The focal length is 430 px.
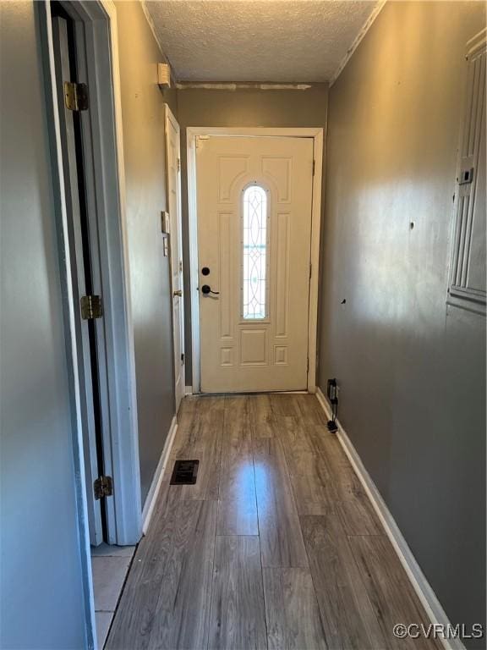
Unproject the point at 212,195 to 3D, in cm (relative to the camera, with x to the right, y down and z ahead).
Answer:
(-25, -103, 340)

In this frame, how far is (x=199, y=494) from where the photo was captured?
2.32 meters

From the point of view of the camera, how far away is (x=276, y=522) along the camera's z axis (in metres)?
2.10

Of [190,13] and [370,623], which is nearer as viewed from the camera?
[370,623]

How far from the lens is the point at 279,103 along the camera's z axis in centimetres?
329

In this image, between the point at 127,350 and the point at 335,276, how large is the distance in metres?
1.82

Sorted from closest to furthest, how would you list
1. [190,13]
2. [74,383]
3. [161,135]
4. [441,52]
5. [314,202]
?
[74,383], [441,52], [190,13], [161,135], [314,202]

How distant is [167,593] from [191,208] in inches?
105

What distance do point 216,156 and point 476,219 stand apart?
2476 mm

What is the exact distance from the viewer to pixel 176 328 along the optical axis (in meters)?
3.18

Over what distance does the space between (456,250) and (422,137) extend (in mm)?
549

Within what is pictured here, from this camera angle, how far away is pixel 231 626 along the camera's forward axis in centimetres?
154

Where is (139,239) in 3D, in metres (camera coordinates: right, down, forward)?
(-0.49, -0.40, 2.01)

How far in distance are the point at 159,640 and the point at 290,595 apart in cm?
51

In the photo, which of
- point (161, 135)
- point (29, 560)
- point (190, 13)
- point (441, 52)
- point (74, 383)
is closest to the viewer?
point (29, 560)

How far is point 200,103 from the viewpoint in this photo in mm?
3266

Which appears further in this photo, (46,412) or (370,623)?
(370,623)

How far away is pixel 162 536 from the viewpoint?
200 cm

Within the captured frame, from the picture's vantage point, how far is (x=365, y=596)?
1.66 metres

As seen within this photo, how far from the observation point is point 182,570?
1.80 meters

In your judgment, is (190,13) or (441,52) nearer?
(441,52)

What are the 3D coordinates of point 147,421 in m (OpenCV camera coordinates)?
(-0.49, 0.49, 2.18)

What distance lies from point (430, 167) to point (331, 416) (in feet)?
6.83
